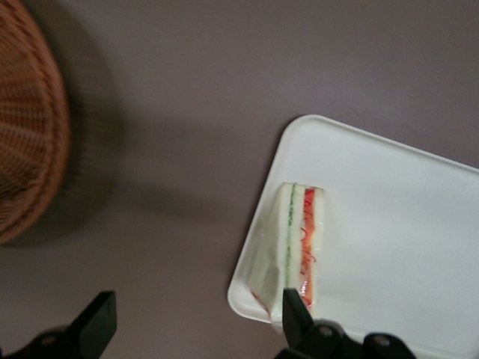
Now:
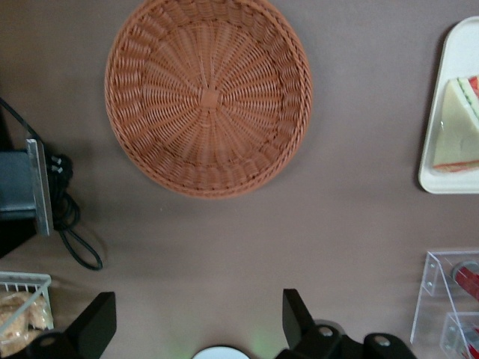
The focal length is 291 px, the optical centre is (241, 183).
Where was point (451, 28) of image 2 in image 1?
[296, 119]
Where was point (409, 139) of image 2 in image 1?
[225, 239]
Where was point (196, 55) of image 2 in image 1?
out of view
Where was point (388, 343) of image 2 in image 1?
on the gripper
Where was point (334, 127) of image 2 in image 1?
[129, 195]
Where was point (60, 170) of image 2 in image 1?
out of view
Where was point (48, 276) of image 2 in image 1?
out of view
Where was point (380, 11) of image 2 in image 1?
[211, 66]
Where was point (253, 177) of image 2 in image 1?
out of view
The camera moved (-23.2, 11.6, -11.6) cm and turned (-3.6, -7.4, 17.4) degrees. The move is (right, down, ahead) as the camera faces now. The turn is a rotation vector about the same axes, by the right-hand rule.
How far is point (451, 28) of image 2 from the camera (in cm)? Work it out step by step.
In image 1: (296, 119)
Lens distortion: small
Corrected for the turn = (296, 119) rotated by (3.6, 7.4, -17.4) degrees = (311, 78)
Disparity in x = 311 − 451 = -140 px
Pixels from centre = 311 − 241 = 70 px
Depth = (focal length × move right − pixels from centre × move ahead) ÷ disparity = (291 × (-23.2) − 70 × (-11.6)) ÷ (-140) = (-6751.2 − (-812)) ÷ (-140) = -5939.2 ÷ (-140) = 42.4 cm
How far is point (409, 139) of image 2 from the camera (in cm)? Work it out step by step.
In image 1: (225, 239)
Lens distortion: small
Corrected for the turn = (225, 239) rotated by (3.6, 7.4, -17.4) degrees = (277, 217)
Disparity in x = 277 − 409 = -132 px
Pixels from centre = 277 − 241 = 36 px
Depth = (focal length × move right − pixels from centre × move ahead) ÷ disparity = (291 × (-23.2) − 36 × (-11.6)) ÷ (-132) = (-6751.2 − (-417.6)) ÷ (-132) = -6333.6 ÷ (-132) = 48.0 cm
